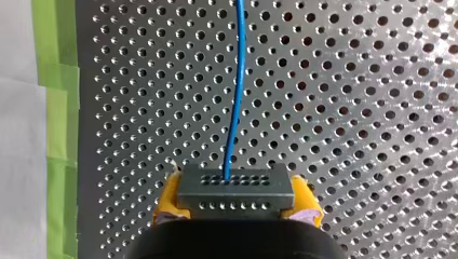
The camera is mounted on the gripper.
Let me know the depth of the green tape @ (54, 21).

339 millimetres.

